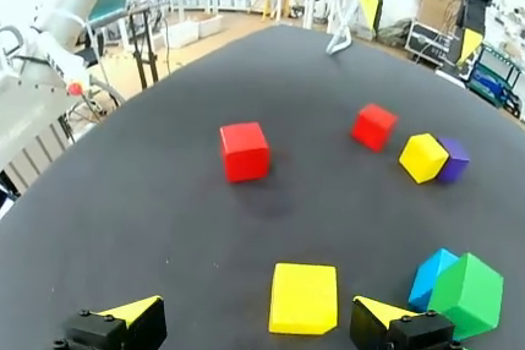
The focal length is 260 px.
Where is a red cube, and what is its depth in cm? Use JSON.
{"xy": [244, 146], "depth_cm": 17.1}
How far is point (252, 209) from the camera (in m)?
0.177
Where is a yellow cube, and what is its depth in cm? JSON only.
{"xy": [304, 295], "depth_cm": 11.4}
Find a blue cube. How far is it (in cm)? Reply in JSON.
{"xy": [426, 277], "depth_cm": 13.4}
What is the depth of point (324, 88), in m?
0.289
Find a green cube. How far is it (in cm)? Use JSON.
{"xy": [468, 291], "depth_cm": 8.5}
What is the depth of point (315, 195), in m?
0.188
